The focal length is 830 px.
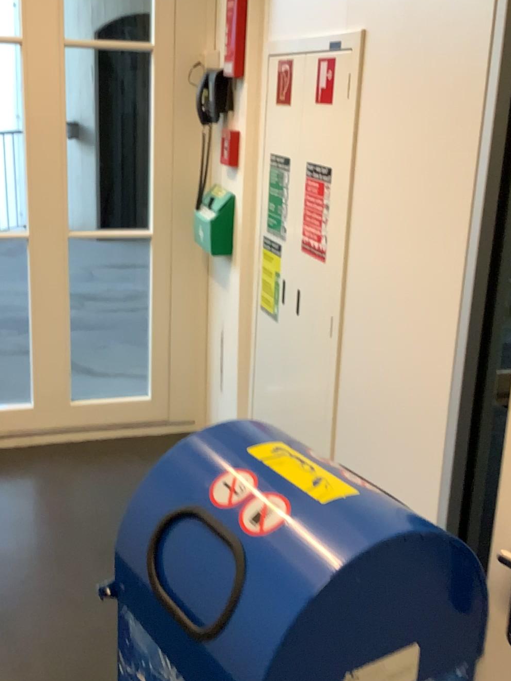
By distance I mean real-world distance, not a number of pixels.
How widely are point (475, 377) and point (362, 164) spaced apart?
72 cm

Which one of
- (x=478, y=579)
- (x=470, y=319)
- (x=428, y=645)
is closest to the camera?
(x=428, y=645)

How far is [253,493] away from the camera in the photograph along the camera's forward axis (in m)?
1.09

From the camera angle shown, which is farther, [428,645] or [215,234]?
[215,234]

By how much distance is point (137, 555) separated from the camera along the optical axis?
117cm

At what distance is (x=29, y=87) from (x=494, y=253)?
86.8 inches

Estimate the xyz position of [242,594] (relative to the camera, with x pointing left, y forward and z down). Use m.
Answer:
(0.02, 0.99, 0.30)

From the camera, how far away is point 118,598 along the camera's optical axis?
1242 millimetres

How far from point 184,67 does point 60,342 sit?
1295 mm

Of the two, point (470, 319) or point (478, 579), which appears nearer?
point (478, 579)

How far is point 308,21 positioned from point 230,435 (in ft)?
5.73

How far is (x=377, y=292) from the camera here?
2219 millimetres

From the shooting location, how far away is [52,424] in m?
3.68

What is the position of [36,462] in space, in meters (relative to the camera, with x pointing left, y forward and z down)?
(0.93, 3.52, 0.52)

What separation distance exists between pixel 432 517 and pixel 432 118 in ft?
3.06

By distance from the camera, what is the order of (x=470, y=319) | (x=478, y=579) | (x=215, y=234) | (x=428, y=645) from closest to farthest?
(x=428, y=645) < (x=478, y=579) < (x=470, y=319) < (x=215, y=234)

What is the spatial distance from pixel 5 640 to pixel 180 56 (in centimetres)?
234

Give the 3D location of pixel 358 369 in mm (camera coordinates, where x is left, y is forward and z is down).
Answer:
(-290, 2358, 82)

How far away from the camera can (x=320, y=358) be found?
2.62 meters

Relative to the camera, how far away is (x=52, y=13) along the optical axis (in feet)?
10.6

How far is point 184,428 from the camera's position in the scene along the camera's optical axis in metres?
3.83

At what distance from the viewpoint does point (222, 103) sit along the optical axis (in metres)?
3.21
